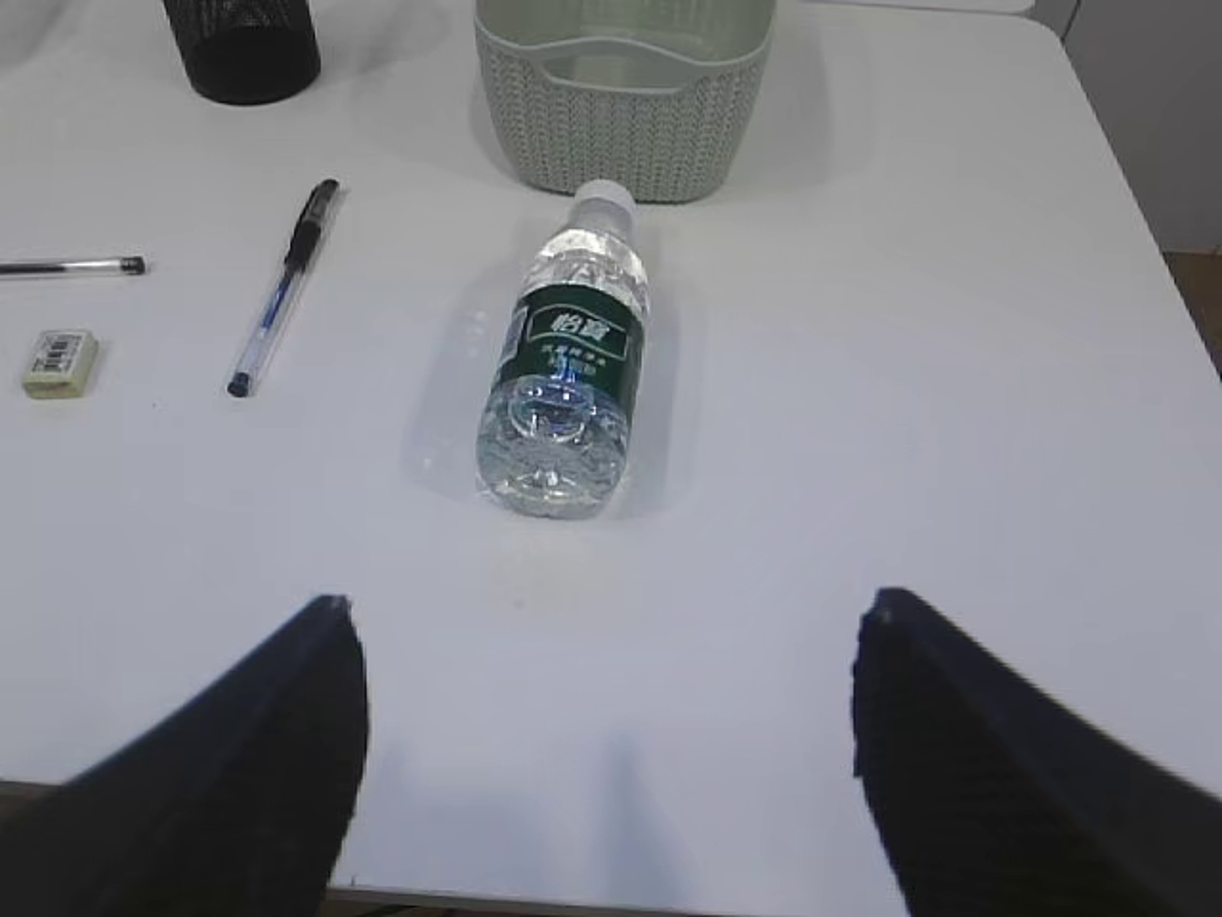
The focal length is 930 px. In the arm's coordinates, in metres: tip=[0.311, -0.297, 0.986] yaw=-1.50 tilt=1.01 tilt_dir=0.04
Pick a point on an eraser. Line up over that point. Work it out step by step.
Eraser: at (60, 362)
Going straight down, the gripper lands at: (568, 873)
Offset right in the picture ≈ -0.225 m
Offset up in the picture ≈ 0.211 m
Picture right, in the arm's axes = (cos(yaw), sin(yaw)) = (cos(-1.50), sin(-1.50)) = (0.071, -0.997)
Picture up, in the arm's axes = (-sin(yaw), cos(yaw)) = (0.997, 0.071)
Move = offset right * picture right + offset up * picture up = -0.225 * (0.071, -0.997) + 0.211 * (0.997, 0.071) = (0.194, 0.239) m
New position = tip + move = (0.311, -0.297) + (0.194, 0.239) = (0.505, -0.058) m
Length of the move = sqrt(0.194^2 + 0.239^2) = 0.308 m
Lined up to begin with (within 0.02 m)? 0.308 >= 0.02, so no
